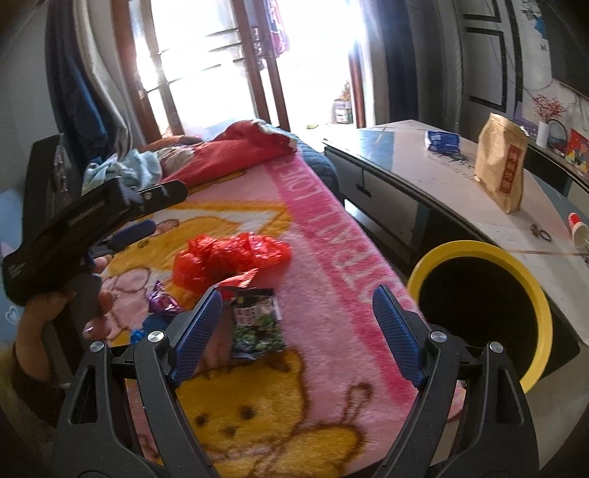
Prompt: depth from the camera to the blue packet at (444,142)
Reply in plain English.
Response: Approximately 0.744 m.

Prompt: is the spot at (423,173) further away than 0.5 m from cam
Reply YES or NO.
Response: YES

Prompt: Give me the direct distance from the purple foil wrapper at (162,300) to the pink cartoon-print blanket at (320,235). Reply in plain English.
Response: 0.217 m

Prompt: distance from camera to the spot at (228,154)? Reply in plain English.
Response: 0.514 m.

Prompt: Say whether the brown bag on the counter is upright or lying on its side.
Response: upright

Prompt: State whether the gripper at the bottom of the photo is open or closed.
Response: The gripper is open.

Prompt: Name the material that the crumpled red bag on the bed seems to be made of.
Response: thin plastic

